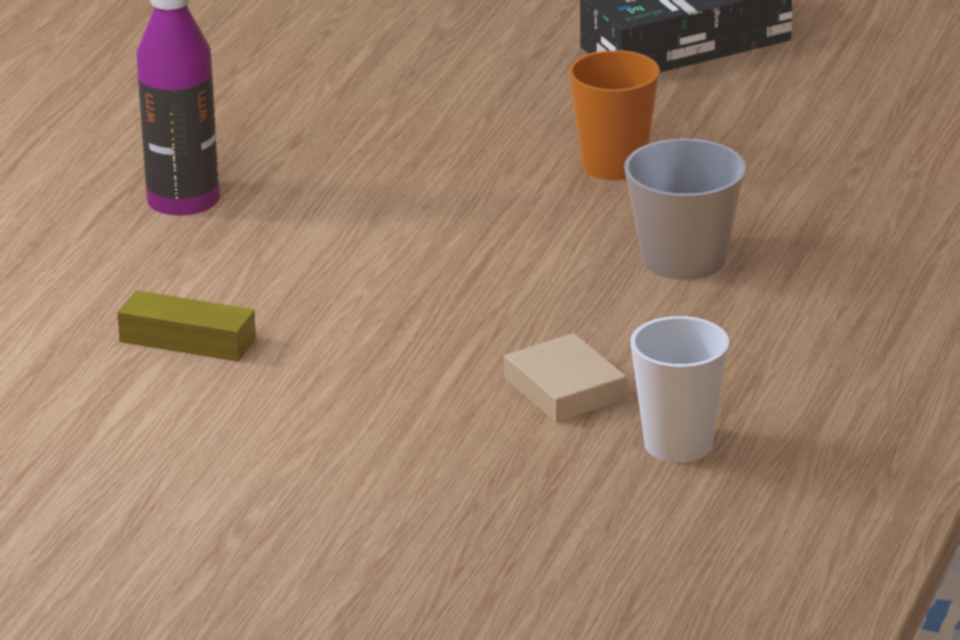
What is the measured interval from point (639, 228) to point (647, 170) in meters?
0.05

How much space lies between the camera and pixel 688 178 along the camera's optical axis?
291.0cm

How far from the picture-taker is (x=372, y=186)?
9.888 feet

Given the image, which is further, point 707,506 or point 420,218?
point 420,218

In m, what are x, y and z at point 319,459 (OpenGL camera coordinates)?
(-0.113, -0.098, -2.667)

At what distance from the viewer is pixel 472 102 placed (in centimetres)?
313.7

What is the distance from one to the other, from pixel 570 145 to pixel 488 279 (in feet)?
0.74

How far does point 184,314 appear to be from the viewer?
9.168ft

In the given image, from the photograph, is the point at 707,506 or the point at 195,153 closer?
the point at 707,506

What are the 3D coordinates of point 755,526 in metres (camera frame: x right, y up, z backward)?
(0.188, -0.141, -2.583)

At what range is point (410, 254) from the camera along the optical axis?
114.88 inches

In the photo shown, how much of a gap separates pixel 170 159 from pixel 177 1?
0.13m

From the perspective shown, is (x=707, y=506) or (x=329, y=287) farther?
(x=329, y=287)

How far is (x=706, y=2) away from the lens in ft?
10.43

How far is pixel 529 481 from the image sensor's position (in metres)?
2.64

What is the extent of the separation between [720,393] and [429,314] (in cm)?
28.8

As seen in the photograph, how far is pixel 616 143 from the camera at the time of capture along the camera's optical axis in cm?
299.3
